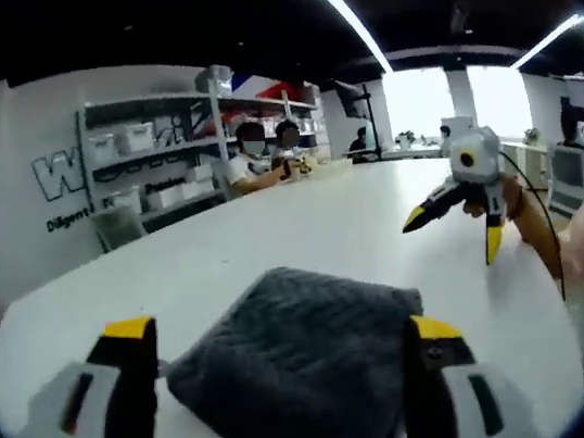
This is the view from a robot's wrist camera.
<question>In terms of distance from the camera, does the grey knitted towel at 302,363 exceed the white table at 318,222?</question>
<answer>no</answer>
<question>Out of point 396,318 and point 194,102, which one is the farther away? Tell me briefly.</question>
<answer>Comparing point 396,318 with point 194,102, the object at greater depth is point 194,102.</answer>
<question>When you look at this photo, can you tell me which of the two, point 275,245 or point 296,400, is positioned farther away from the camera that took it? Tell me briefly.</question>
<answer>Of point 275,245 and point 296,400, the one with the larger depth is point 275,245.</answer>
